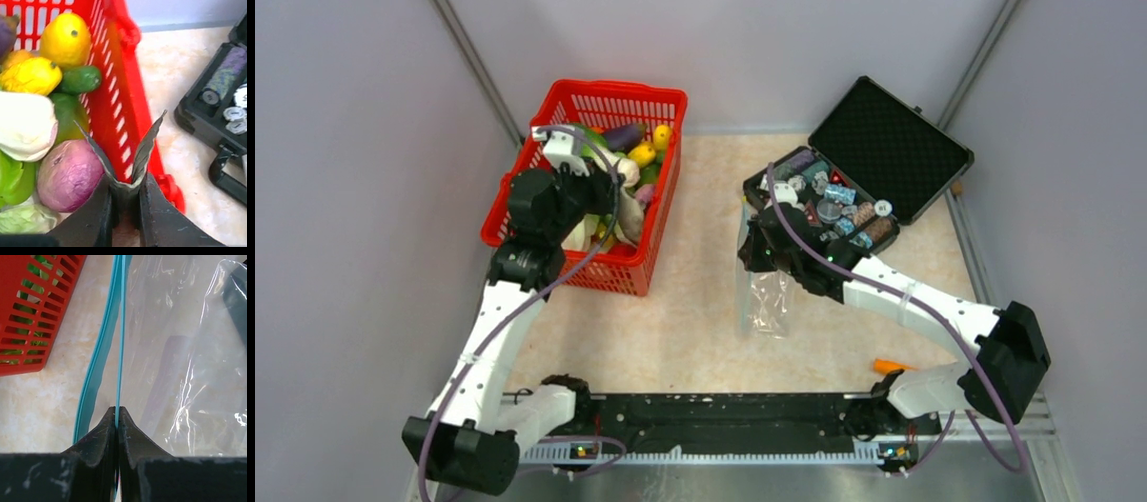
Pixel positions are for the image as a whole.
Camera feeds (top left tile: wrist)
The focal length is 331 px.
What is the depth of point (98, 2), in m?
0.365
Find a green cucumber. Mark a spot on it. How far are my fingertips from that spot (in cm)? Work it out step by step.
Where the fingertips would meet: at (128, 180), depth ~ 14.9 cm
Green cucumber: at (78, 79), depth ~ 35.3 cm
Ahead = object depth - fingertip depth = 35.3 - 14.9 = 20.4 cm
Right of the fingertips ~ -5.3 cm
Down from the fingertips ~ -8.2 cm
Total distance = sqrt(ahead**2 + right**2 + down**2) = sqrt(20.4**2 + (-5.3)**2 + (-8.2)**2) = 22.6 cm
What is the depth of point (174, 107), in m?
0.593
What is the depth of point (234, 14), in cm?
77.4
